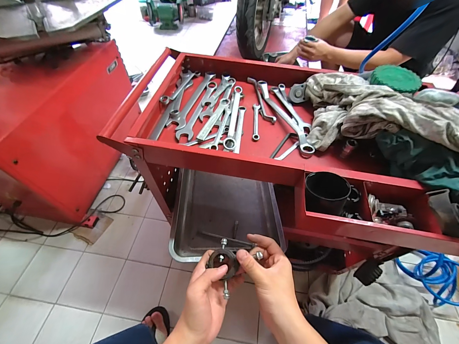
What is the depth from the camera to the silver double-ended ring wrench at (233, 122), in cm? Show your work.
Opposite edges: (236, 86), (228, 151)
Real size across the view ≈ 15.5 cm
Apparent size = √((236 - 228)² + (151 - 86)²) = 65 px
Focal length ≈ 210 px
Depth = focal length × real size / apparent size = 210 × 15.5 / 65 = 50.1 cm
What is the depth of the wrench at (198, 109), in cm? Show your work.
Opposite edges: (216, 82), (178, 140)
Real size across the view ≈ 16.9 cm
Apparent size = √((216 - 178)² + (140 - 82)²) = 69 px
Depth = focal length × real size / apparent size = 210 × 16.9 / 69 = 51.4 cm
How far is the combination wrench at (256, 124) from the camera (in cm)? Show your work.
Opposite edges: (256, 104), (255, 141)
Real size across the view ≈ 8.8 cm
Apparent size = √((256 - 255)² + (141 - 104)²) = 37 px
Depth = focal length × real size / apparent size = 210 × 8.8 / 37 = 49.9 cm
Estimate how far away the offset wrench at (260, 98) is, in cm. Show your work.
Opposite edges: (248, 77), (273, 123)
Real size across the view ≈ 13.7 cm
Apparent size = √((273 - 248)² + (123 - 77)²) = 52 px
Depth = focal length × real size / apparent size = 210 × 13.7 / 52 = 55.3 cm
